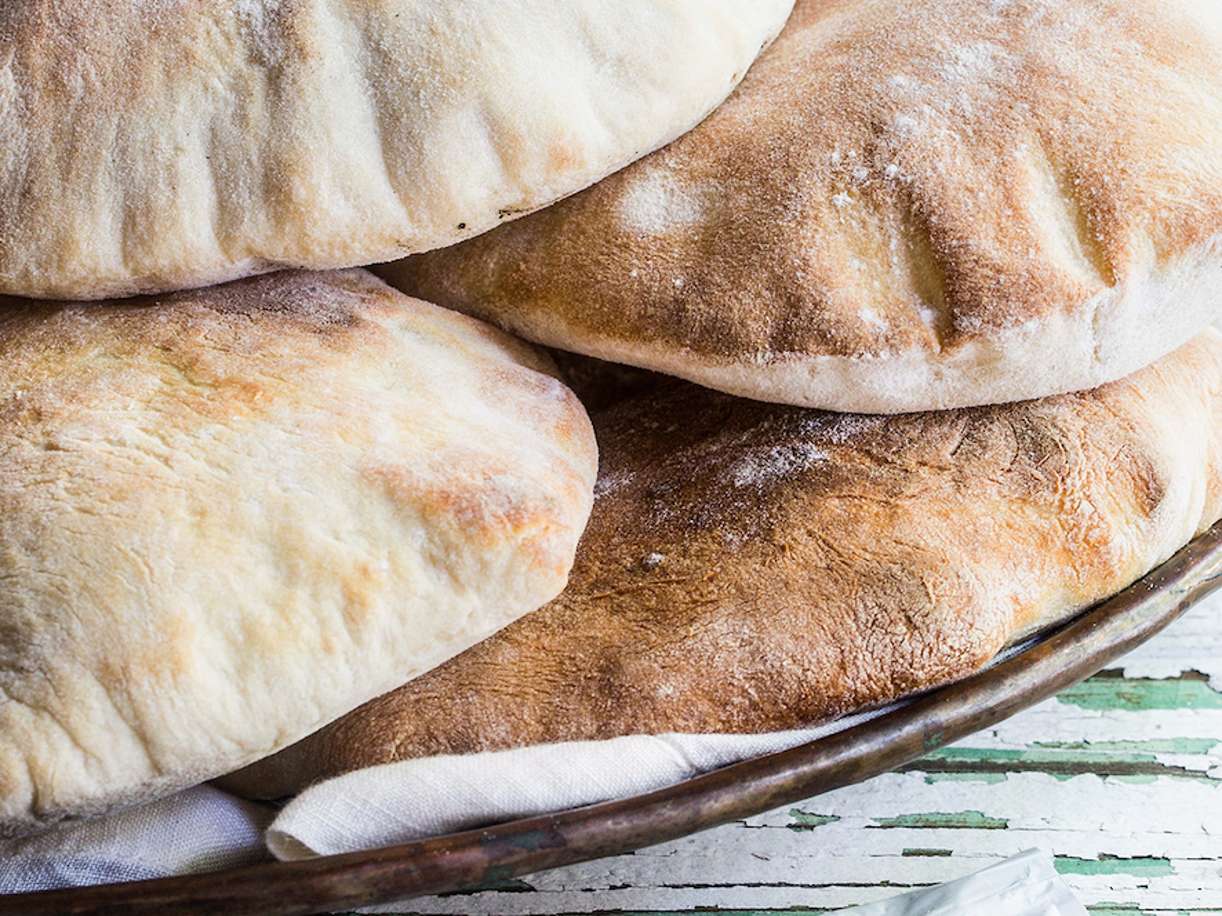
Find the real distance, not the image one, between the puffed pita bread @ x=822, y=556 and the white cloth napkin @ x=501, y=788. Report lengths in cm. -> 5.6 cm
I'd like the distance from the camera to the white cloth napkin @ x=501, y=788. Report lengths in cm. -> 45.4 cm
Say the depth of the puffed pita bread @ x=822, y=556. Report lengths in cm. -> 47.5 cm
